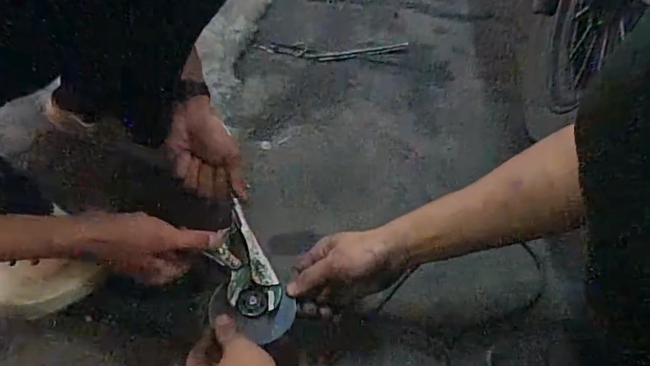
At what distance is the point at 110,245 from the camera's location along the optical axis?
0.417 meters

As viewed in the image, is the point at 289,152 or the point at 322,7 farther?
the point at 322,7

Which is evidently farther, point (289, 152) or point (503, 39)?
point (503, 39)

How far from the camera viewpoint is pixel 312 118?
74.1 centimetres

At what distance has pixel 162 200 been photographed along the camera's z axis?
544mm

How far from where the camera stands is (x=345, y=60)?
0.828 meters

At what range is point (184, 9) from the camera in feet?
1.469

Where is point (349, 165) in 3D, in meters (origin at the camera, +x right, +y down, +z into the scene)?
(0.040, -0.026, 0.689)

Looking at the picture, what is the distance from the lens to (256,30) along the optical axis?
2.884ft

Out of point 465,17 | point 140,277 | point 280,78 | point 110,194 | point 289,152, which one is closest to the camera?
point 140,277

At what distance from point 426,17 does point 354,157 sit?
38.7cm

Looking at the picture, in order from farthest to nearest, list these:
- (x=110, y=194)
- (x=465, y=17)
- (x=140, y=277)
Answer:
(x=465, y=17), (x=110, y=194), (x=140, y=277)

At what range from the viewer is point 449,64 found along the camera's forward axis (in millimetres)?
823

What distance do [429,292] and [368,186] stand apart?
20.0cm

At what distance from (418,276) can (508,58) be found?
1.644ft

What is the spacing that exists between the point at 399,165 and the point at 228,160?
0.898ft

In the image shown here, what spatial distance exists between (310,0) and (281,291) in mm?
696

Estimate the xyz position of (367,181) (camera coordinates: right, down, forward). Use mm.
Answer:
(65, -2, 667)

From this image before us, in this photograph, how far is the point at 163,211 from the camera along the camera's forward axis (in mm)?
551

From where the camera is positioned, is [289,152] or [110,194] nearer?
[110,194]

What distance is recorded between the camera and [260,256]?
1.563 feet

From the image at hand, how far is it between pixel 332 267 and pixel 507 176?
0.646 feet

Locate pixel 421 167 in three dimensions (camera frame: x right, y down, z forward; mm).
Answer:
(151, -24, 683)
